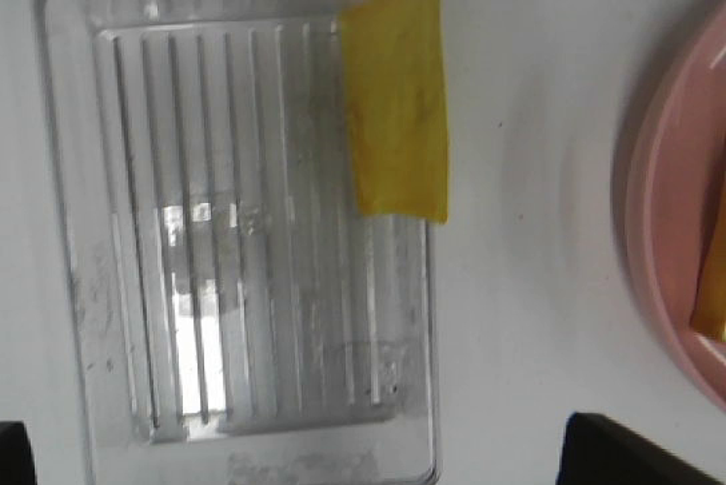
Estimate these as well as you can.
**Question:** are my fingertips left of the pink plate at pixel column 673, row 201?
1. No
2. Yes
**Answer:** 2

**Question:** which way does the cheese slice at pixel column 395, row 112 need to move to get to the pink plate at pixel column 673, row 201? left or right?
1. left
2. right
**Answer:** 2

**Question:** Against the cheese slice at pixel column 395, row 112, is the pink plate at pixel column 673, row 201 down or up in the picture?
1. up
2. down
**Answer:** 2

